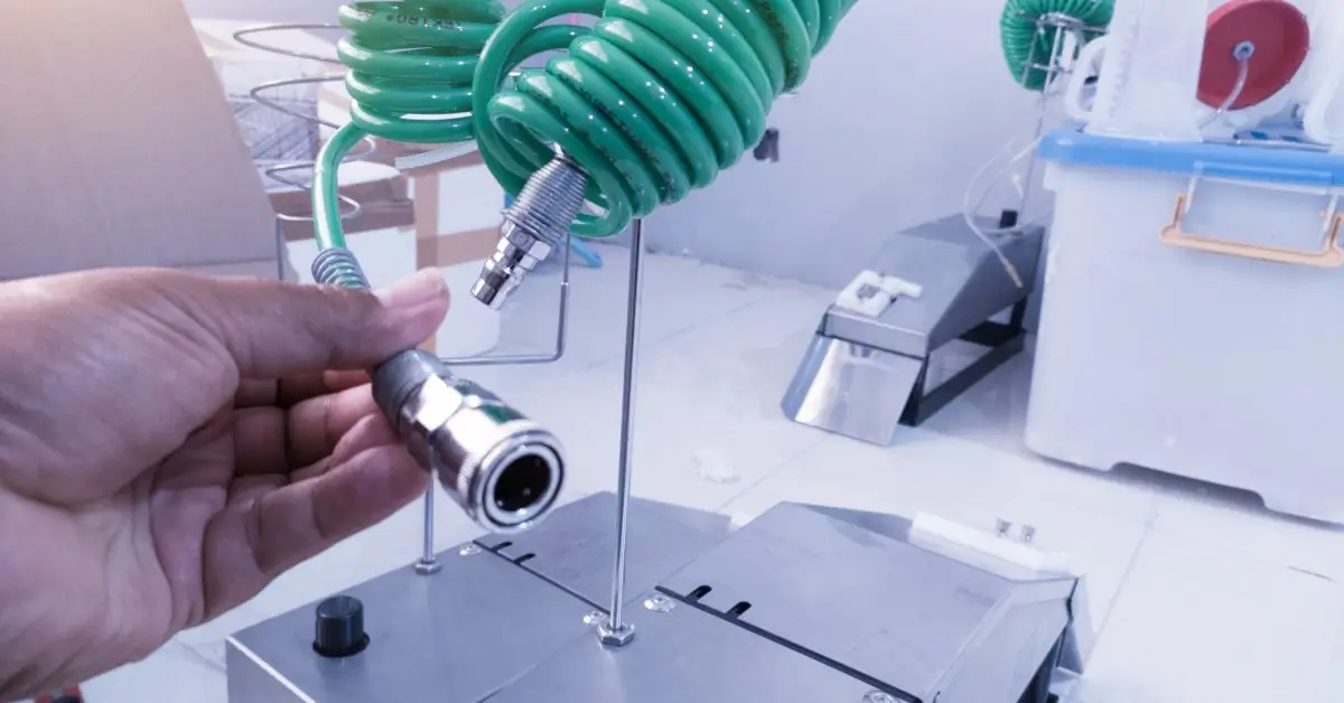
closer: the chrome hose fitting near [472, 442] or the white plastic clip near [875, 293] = chrome hose fitting
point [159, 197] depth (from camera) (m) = 0.806
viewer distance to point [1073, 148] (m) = 1.006
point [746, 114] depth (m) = 0.430
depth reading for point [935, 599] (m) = 0.612
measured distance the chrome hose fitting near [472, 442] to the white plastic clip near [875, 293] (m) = 0.876
